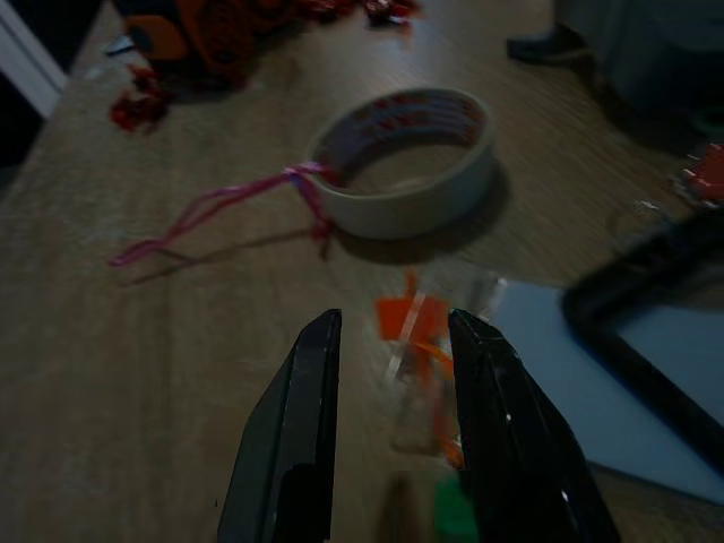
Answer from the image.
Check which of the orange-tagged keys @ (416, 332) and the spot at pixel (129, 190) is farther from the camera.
spot at pixel (129, 190)

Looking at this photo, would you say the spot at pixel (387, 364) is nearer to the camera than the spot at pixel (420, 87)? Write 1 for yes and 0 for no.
1

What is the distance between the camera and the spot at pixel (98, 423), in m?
0.178

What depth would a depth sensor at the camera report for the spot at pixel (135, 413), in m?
0.175

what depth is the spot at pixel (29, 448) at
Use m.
0.180

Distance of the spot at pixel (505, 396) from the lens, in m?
0.077

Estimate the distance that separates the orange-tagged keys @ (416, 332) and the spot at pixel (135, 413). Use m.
0.116

